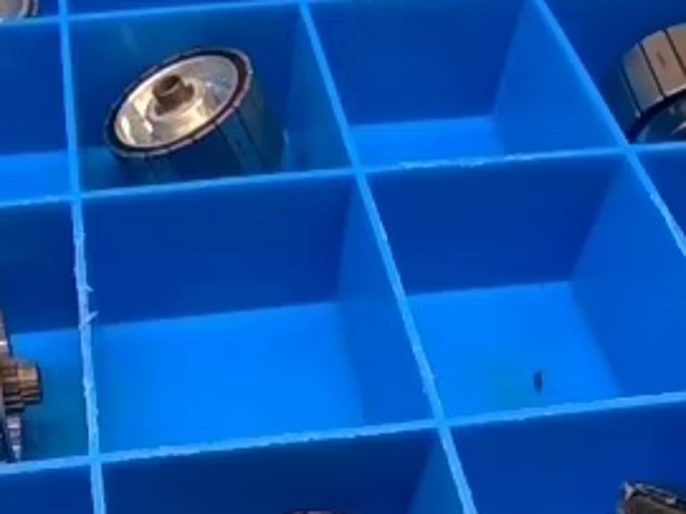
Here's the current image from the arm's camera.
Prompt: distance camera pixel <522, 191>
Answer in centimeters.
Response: About 20.0 cm

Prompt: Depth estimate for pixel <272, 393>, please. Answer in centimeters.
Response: About 19.1 cm

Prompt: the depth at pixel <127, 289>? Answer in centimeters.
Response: About 19.1 cm

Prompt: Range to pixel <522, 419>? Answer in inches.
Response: About 6.0 in

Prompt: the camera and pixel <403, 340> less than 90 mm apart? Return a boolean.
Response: False

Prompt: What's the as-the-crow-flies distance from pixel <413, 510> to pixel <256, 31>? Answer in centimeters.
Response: About 11.4 cm

